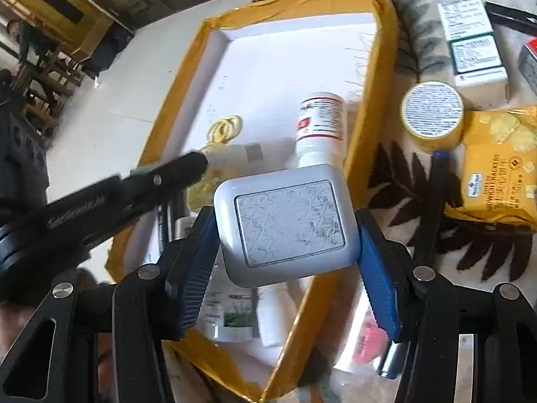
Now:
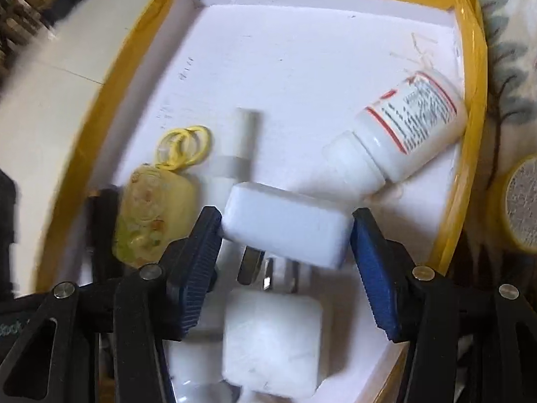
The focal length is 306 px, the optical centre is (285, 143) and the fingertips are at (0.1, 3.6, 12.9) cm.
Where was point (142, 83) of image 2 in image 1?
[193, 97]
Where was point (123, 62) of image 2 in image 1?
[177, 85]
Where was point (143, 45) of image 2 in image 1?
[191, 72]
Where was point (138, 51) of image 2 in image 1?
[188, 77]
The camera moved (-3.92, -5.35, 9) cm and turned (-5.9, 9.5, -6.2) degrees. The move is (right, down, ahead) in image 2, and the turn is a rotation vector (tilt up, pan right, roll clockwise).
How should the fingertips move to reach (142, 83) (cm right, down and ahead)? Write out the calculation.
In image 1: (193, 97)
Lens distortion: too large to triangulate
Estimated depth ~ 21.7 cm
Right of the camera ~ -11.1 cm
Down from the camera ~ -4.7 cm
From the fingertips = (right, down, depth) - fingertips = (-11.1, -4.7, 21.7) - (0.1, 3.6, 12.9) = (-11.2, -8.3, 8.8) cm
Between the fingers? no
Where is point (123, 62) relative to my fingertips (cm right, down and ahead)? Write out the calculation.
In image 1: (177, 85)
Lens distortion: too large to triangulate
Estimated depth ~ 19.8 cm
Right of the camera ~ -12.0 cm
Down from the camera ~ -6.0 cm
From the fingertips = (right, down, depth) - fingertips = (-12.0, -6.0, 19.8) - (0.1, 3.6, 12.9) = (-12.1, -9.6, 6.9) cm
Between the fingers? no
